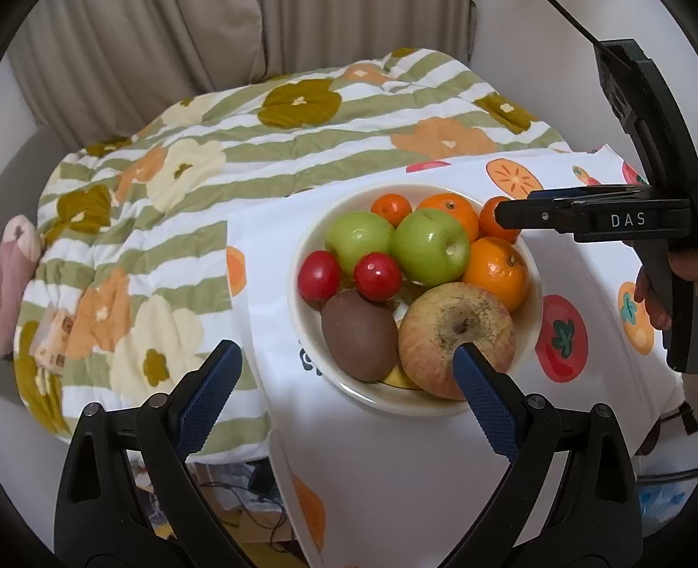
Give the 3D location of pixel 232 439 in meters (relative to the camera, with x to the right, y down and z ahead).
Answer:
(-0.214, 0.290, 0.412)

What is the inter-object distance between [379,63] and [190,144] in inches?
33.34

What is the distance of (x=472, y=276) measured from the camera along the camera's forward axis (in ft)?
0.57

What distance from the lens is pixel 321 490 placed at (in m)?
0.15

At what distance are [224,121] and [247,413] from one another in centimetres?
80.9

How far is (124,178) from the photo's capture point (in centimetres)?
59.8

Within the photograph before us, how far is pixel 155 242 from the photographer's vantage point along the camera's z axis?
518 millimetres

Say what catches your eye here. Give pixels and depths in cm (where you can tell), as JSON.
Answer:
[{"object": "bowl", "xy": [305, 244], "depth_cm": 21.0}, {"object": "fruit-printed cloth", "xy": [394, 462], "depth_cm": 15.9}, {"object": "big blotchy apple", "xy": [456, 339]}, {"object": "kiwi", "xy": [357, 341], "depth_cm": 16.6}]

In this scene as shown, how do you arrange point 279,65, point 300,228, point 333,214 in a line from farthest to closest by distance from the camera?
point 279,65
point 300,228
point 333,214

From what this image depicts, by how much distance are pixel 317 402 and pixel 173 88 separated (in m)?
1.23

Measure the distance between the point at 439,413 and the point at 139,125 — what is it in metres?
1.46

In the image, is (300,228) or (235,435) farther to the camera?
(235,435)

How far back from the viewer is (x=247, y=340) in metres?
0.20

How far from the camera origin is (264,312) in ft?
0.71

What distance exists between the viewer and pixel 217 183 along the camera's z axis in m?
0.56

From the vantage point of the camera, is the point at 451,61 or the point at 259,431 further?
the point at 451,61

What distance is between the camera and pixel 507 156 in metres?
0.32

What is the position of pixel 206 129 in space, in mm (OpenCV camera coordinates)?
(-446, -473, 664)
